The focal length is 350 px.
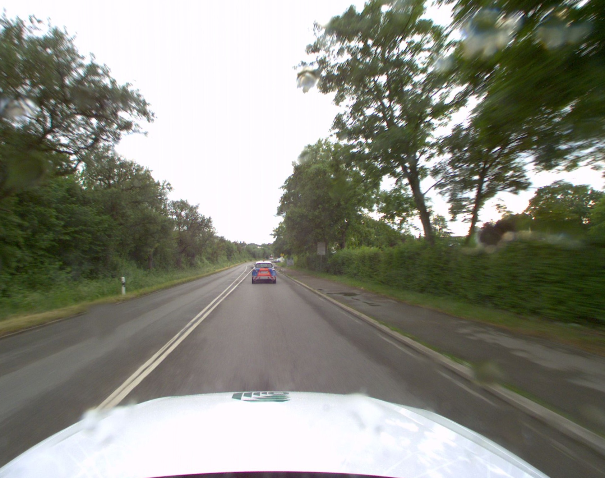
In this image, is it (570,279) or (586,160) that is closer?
(570,279)

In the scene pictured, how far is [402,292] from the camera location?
43.0 feet

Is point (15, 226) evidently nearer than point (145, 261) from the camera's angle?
Yes

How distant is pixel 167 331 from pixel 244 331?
1.65 metres

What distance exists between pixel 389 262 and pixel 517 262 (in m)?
8.41

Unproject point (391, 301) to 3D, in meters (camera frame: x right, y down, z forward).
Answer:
(2.86, 2.08, 12.03)

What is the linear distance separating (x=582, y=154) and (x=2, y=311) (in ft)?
66.1

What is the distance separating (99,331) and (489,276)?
1023 cm

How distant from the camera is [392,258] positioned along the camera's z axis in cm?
1747

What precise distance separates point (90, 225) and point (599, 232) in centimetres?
1998

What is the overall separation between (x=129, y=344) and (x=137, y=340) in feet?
0.56

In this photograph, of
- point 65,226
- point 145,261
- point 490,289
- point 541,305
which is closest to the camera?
point 541,305

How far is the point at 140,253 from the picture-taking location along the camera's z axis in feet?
109

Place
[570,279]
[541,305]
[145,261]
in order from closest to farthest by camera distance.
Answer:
[570,279], [541,305], [145,261]

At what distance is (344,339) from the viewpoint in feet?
22.0

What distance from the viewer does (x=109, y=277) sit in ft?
63.8

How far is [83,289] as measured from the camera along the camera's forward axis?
14944 mm

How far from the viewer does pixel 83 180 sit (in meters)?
22.7

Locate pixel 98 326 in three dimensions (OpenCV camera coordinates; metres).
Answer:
(-5.09, 2.13, 7.92)

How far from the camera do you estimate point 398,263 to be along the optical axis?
54.6 feet

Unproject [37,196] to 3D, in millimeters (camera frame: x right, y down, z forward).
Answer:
(-14279, -2306, 17114)

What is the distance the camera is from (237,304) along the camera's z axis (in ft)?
38.0

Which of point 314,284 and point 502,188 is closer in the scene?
point 502,188
